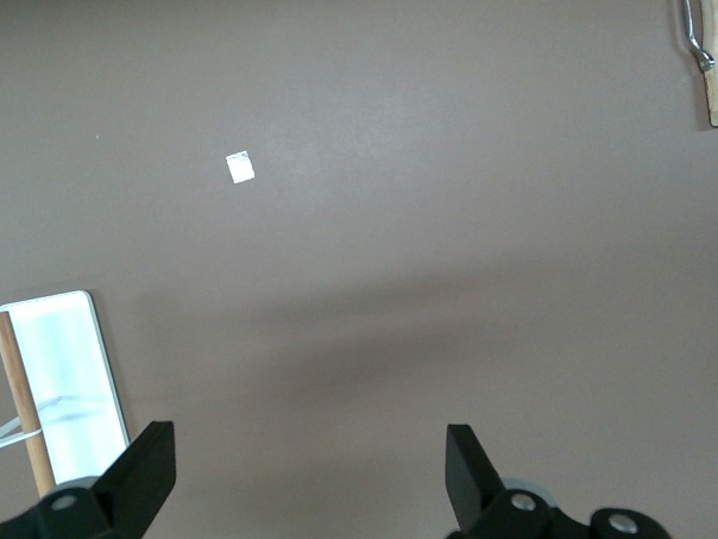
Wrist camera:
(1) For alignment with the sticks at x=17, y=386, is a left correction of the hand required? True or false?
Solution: True.
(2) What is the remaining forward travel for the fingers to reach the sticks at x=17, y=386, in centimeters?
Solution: 25.5
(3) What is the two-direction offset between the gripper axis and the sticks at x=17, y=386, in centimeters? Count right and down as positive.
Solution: (-29.3, 7.9)
